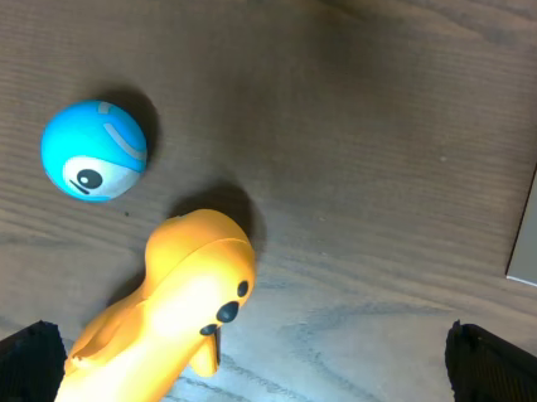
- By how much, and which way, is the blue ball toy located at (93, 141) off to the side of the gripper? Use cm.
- Left by 8.3 cm.
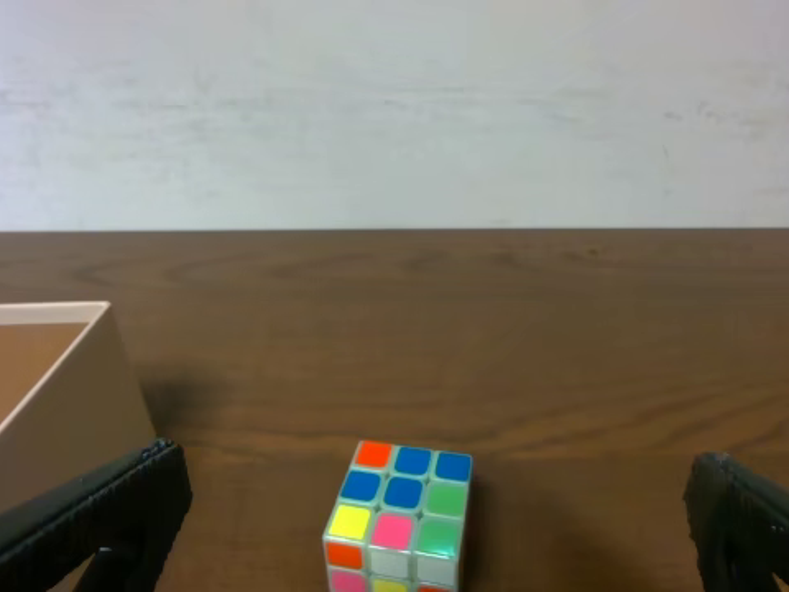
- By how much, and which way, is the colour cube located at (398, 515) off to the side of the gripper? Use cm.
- Left by 1.5 cm.
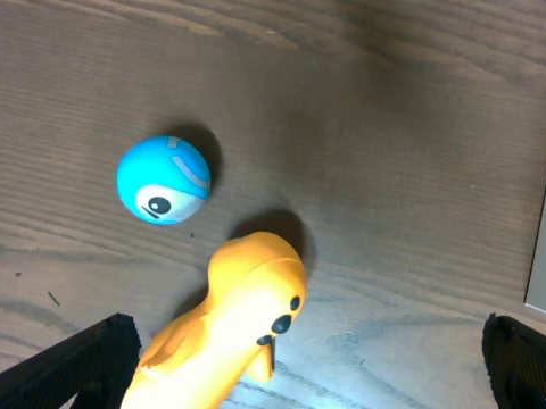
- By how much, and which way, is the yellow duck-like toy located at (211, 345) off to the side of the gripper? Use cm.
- Left by 5.4 cm.
